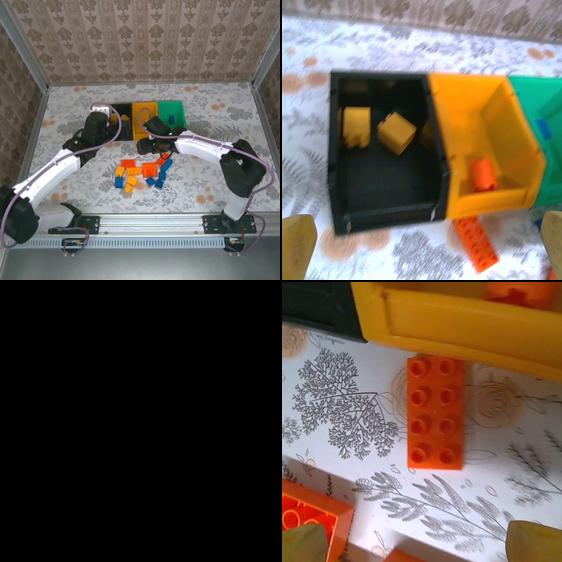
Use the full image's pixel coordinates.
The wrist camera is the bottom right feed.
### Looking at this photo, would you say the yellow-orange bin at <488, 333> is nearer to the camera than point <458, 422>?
yes

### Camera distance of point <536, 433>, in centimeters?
around 14.9 centimeters

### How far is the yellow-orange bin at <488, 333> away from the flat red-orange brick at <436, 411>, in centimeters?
around 5.2 centimeters

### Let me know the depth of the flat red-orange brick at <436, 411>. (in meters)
around 0.152 meters

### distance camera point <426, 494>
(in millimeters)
around 163 millimeters

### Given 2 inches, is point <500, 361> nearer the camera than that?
no

